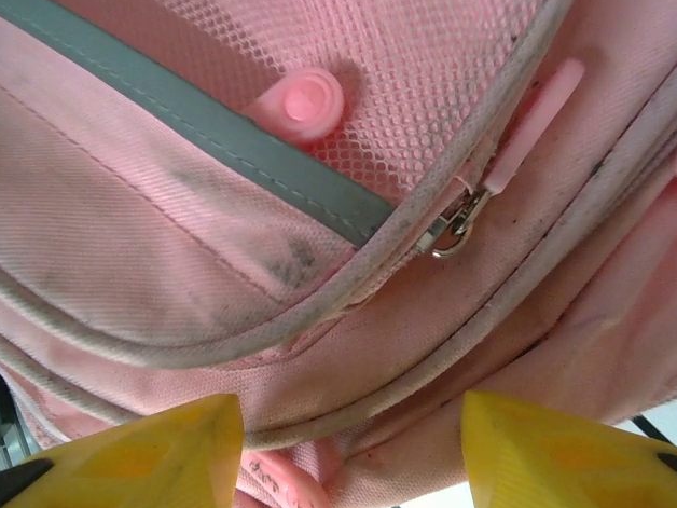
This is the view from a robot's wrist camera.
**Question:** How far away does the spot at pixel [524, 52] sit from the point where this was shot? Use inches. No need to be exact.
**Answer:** It's 3 in away.

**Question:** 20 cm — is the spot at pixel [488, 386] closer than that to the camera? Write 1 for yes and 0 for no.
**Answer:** 1

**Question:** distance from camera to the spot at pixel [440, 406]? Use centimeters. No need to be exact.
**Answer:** It's roughly 10 cm from the lens.

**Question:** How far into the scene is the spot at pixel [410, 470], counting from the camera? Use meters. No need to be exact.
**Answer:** The spot at pixel [410, 470] sits about 0.10 m away.

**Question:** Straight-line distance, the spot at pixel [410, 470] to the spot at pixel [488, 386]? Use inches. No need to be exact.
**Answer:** Around 1 in, point to point.

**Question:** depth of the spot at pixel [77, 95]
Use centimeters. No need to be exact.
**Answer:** The depth is 10 cm.

